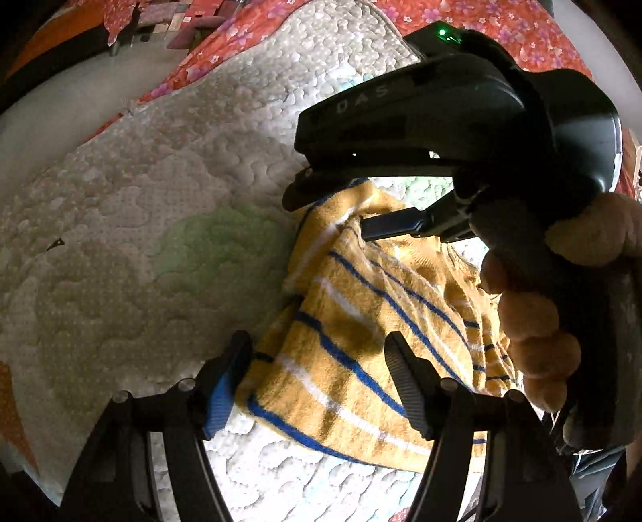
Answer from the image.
Is point (238, 353) in front of point (481, 314), as seen from the camera? Answer in JSON.
Answer: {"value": true}
For this image, determine the depth of the quilt seen at (141, 241). Use millimetres. Answer in JSON.
Answer: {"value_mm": 113}
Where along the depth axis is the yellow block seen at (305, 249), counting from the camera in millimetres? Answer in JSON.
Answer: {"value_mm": null}
What's the z-distance of point (393, 418) from the camera in millimetres? Answer in JSON.
Answer: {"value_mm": 111}
